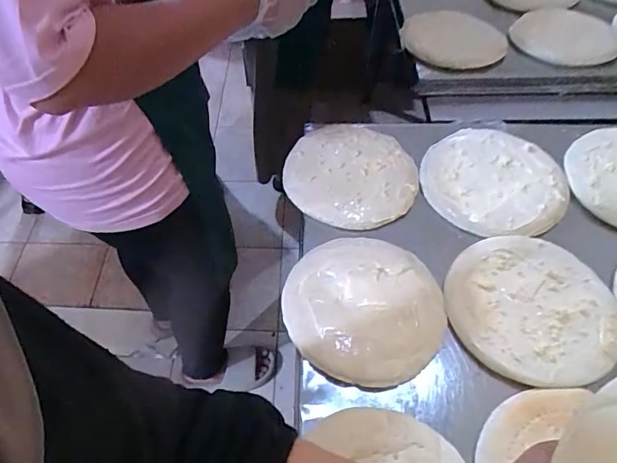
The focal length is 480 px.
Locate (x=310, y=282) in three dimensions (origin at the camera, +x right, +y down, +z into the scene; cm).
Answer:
(0.2, 6.6, 61.9)

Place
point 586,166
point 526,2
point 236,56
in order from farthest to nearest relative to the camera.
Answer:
point 236,56 > point 526,2 > point 586,166

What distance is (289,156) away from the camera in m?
0.755

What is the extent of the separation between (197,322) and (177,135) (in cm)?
52.4

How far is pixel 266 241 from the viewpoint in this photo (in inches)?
68.12

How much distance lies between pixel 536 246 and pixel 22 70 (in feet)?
2.110

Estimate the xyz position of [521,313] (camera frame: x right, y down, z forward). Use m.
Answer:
(0.259, 0.100, 0.608)

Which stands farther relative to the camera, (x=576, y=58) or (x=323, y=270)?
(x=576, y=58)

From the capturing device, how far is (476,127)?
2.666ft

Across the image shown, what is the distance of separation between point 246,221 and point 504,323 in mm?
1347

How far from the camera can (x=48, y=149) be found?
0.622 m

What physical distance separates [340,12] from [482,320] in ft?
6.041

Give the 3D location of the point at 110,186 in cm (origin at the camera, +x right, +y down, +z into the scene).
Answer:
(-28.7, -6.5, 67.3)

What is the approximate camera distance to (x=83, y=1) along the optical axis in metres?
0.455

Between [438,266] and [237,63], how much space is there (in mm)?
1661

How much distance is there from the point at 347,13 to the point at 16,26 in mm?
1873

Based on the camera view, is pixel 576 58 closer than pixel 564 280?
No

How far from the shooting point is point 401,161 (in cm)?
75.1

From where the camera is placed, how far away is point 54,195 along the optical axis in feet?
2.256

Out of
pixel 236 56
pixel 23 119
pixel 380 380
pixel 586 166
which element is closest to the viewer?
pixel 380 380

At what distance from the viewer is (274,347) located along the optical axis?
56.95 inches

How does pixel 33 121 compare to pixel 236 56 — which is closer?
pixel 33 121

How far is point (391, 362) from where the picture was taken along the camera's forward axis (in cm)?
57.2
